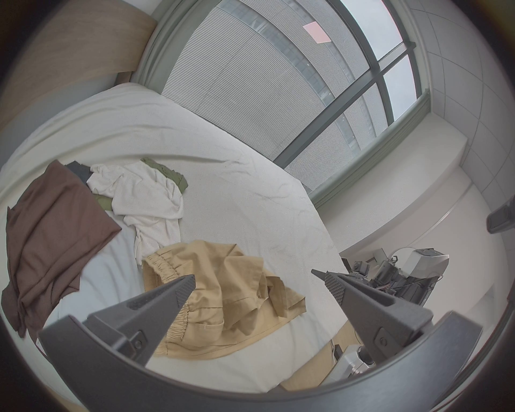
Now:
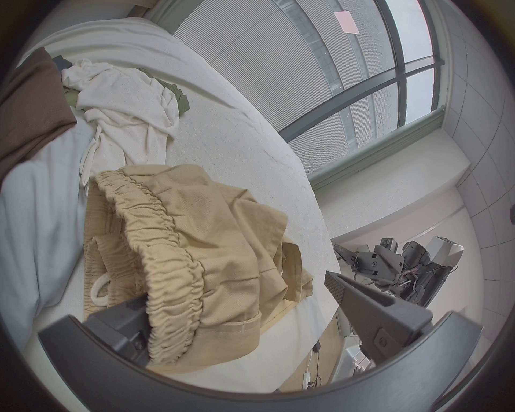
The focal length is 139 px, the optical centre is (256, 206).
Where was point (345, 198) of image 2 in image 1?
[351, 207]
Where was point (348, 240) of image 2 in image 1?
[362, 248]
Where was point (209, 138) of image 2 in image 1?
[207, 204]
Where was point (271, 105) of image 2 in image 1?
[262, 138]
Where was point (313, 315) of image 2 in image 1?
[312, 328]
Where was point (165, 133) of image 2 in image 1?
[176, 219]
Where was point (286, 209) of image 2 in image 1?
[280, 241]
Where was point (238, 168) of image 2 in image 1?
[232, 221]
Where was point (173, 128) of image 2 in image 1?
[180, 211]
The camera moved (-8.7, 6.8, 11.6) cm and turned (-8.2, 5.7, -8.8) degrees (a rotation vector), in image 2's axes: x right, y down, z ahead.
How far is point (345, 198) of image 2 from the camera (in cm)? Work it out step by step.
Same point in image 1: (351, 207)
Lens distortion: too large to triangulate
Depth ~ 181.2 cm
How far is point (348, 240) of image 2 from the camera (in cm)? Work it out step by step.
Same point in image 1: (362, 248)
Lens distortion: too large to triangulate
Depth ~ 210.9 cm
